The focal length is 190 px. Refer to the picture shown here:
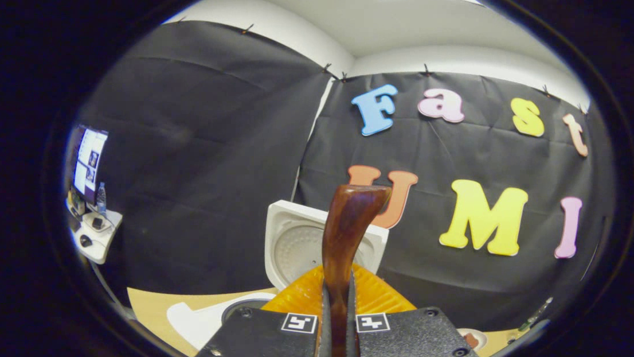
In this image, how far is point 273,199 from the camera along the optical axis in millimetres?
958

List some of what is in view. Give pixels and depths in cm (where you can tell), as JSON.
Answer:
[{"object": "small dish", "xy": [472, 339]}, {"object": "lid", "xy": [296, 245], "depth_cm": 34.9}]

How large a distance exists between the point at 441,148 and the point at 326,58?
1.661 m

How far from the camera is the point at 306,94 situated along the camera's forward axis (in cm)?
112.6

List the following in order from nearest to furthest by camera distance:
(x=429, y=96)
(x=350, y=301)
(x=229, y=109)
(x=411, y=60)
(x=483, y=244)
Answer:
(x=350, y=301), (x=483, y=244), (x=429, y=96), (x=229, y=109), (x=411, y=60)

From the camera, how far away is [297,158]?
3.490 ft

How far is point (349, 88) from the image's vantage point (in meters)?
1.111

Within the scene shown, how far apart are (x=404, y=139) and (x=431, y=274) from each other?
67.8 cm

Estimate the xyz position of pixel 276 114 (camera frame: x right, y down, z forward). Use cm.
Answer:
(-23.7, -40.9, 97.1)

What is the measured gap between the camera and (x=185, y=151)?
74.8 cm

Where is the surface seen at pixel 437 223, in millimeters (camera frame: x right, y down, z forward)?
(451, 188, 571)

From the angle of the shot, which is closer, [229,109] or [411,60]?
[229,109]

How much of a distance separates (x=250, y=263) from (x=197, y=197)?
0.495m

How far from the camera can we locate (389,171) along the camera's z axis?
2.481 feet

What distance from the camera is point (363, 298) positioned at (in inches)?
3.24

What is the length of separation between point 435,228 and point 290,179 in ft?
2.531

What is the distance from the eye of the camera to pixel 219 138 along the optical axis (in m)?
0.885

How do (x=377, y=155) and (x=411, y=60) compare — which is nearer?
(x=377, y=155)
